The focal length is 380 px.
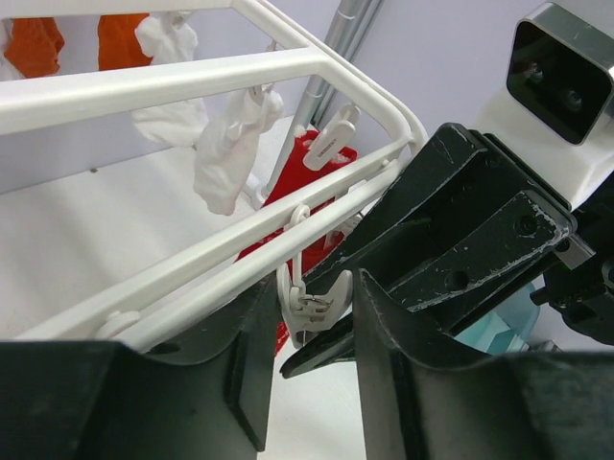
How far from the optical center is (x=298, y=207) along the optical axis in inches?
5.74

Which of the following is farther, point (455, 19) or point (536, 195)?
point (455, 19)

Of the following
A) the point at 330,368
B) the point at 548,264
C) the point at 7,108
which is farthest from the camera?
the point at 330,368

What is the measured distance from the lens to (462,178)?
16.2cm

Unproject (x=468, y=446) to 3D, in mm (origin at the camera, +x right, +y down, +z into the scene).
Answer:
(19, 26, 44)

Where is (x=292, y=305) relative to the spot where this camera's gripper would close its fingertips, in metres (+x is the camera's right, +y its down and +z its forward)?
(-0.009, 0.011, 0.004)

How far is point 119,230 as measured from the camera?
0.55 meters

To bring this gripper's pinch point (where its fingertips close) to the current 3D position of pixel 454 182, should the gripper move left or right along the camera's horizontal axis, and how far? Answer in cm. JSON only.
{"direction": "right", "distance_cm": 6.1}

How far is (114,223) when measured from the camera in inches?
21.70

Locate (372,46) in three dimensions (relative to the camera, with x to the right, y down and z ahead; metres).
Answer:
(0.128, -0.389, 0.785)

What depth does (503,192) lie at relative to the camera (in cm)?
15.4

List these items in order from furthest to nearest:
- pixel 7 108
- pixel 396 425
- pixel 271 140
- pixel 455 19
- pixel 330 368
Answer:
1. pixel 271 140
2. pixel 455 19
3. pixel 330 368
4. pixel 7 108
5. pixel 396 425

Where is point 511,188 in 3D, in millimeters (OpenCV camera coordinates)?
(82, -17, 153)

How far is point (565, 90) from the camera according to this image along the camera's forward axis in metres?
0.15

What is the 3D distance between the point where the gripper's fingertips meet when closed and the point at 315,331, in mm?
26

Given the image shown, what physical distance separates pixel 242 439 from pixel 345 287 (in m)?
0.08

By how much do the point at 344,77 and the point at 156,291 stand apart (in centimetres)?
16.4

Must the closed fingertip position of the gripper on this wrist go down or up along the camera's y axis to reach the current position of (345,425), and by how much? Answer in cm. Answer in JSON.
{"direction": "down", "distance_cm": 24.9}

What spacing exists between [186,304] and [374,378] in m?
0.05

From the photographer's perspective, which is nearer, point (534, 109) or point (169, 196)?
point (534, 109)

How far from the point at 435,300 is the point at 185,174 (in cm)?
58.5

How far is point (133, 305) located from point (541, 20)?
0.17 m

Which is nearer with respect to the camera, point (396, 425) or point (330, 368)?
point (396, 425)

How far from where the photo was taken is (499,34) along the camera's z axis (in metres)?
0.62

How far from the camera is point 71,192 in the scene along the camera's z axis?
1.816 feet

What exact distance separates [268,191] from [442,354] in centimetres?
59.9

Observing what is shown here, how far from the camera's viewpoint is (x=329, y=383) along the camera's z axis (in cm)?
53.7
